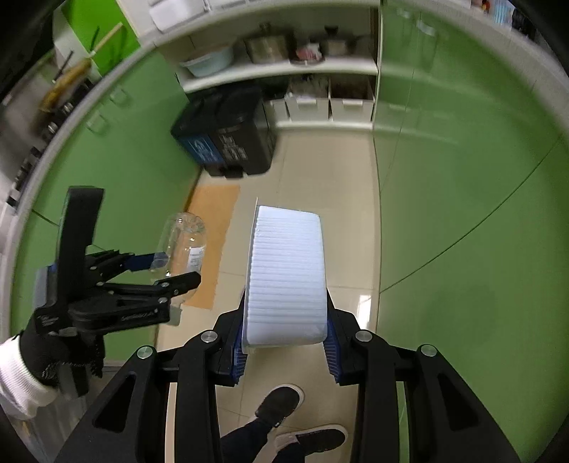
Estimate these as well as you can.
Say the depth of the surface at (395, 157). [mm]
573mm
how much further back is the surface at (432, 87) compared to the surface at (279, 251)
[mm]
135mm
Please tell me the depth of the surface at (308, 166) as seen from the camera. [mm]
1009mm
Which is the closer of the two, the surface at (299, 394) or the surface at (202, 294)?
the surface at (299, 394)
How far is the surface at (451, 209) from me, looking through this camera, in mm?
249mm
